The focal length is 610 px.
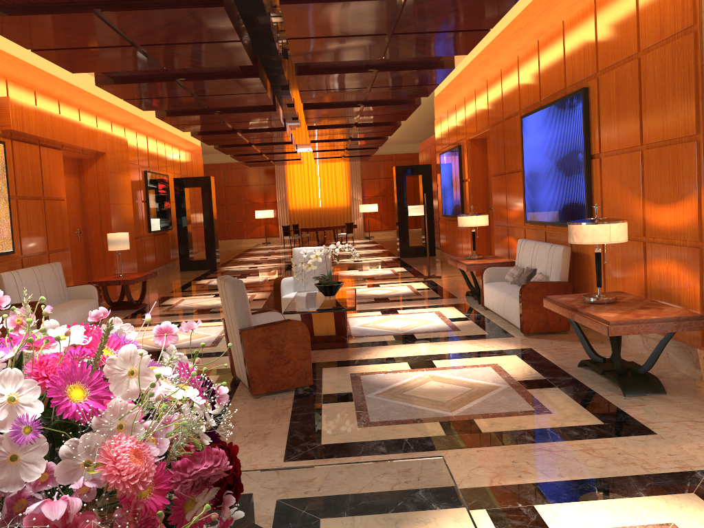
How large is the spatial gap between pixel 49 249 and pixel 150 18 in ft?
16.4

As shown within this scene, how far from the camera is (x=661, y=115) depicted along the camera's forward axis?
496 centimetres

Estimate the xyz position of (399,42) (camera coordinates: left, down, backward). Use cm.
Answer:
(-53, -219, -678)

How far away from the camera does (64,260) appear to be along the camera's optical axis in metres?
9.59

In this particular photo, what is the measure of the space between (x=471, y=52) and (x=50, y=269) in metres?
7.83

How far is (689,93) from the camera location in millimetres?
4564

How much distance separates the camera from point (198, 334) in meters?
7.65

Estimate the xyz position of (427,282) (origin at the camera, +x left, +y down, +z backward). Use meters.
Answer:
(-1.41, 0.79, -11.35)

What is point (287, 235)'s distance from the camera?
23.4 meters

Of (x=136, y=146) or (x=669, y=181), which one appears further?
(x=136, y=146)

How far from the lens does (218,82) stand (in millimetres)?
8326

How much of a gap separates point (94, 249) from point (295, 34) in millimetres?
7014

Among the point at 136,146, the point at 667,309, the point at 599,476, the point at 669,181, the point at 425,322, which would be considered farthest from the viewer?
the point at 136,146

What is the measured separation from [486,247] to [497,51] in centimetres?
385

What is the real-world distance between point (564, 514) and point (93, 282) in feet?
27.9

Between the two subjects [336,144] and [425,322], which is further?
[336,144]

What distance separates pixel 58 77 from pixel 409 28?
6.48m

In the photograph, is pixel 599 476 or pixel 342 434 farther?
pixel 342 434

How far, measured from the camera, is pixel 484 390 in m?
4.79

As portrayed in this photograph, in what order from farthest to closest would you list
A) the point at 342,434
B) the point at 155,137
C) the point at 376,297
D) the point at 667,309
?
the point at 155,137 → the point at 376,297 → the point at 667,309 → the point at 342,434

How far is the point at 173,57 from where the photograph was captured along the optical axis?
22.5 feet

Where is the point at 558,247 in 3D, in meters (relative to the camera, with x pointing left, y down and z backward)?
(-2.26, 0.08, -6.68)

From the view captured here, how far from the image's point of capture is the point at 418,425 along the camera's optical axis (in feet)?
13.5
